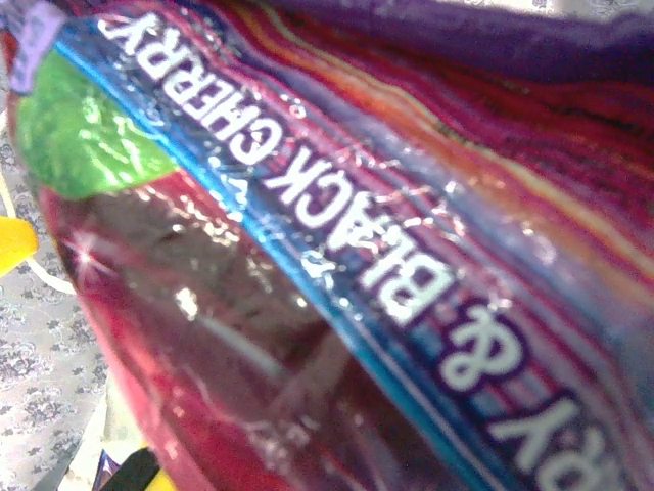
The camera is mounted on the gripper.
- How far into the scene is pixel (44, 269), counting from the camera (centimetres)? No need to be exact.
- 50 centimetres
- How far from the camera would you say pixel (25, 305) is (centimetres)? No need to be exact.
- 49 centimetres
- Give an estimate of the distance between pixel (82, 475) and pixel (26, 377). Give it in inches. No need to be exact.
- 6 inches
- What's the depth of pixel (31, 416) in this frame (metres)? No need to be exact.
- 0.53 metres
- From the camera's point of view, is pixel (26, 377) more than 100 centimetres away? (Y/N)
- N
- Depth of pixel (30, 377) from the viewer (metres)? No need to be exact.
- 0.52 metres
